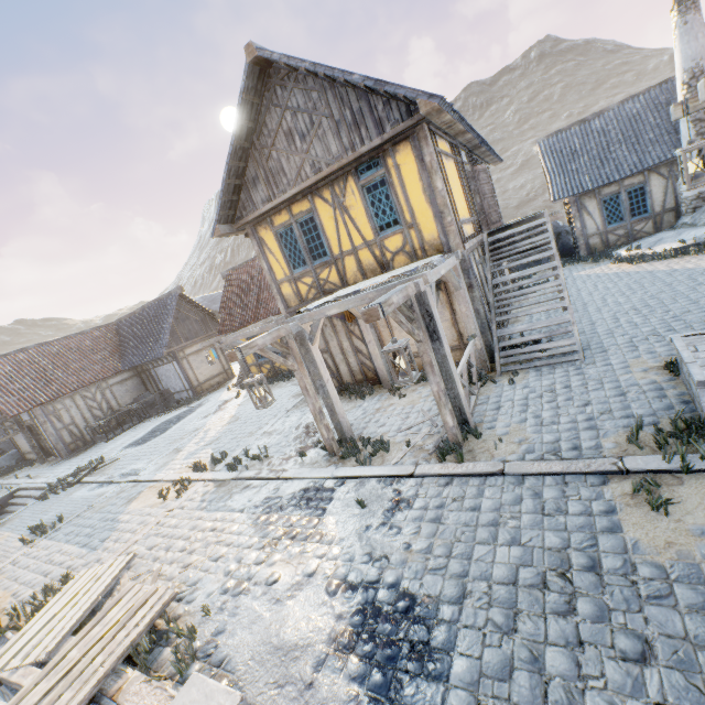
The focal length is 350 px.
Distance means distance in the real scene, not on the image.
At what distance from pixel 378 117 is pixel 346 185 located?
1678 mm

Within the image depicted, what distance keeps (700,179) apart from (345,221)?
683 centimetres

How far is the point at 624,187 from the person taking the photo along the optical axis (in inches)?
597

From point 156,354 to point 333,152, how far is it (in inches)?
593

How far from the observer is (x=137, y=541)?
726 centimetres

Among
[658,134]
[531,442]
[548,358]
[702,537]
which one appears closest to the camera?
[702,537]

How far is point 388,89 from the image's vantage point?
23.1 ft

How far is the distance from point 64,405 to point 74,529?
473 inches

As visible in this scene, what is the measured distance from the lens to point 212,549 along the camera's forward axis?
6.03 metres

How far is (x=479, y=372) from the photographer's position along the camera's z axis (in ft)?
27.5

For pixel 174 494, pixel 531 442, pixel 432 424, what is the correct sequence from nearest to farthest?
pixel 531 442 < pixel 432 424 < pixel 174 494

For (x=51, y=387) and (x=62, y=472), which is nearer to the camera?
(x=62, y=472)

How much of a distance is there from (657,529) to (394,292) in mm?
3898

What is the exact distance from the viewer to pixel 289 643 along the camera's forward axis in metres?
3.89

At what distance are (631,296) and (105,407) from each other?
2420cm

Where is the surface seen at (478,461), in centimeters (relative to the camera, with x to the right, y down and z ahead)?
(202, 174, 565)

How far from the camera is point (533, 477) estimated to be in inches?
192

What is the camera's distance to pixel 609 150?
1543cm

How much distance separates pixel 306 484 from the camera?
6922mm

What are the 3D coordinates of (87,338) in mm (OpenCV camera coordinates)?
(-16311, -848, 21703)

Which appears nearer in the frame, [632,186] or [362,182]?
[362,182]

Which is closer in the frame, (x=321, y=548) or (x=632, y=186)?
(x=321, y=548)

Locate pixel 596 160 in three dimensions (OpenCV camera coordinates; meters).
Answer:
(10.80, -8.51, 15.60)
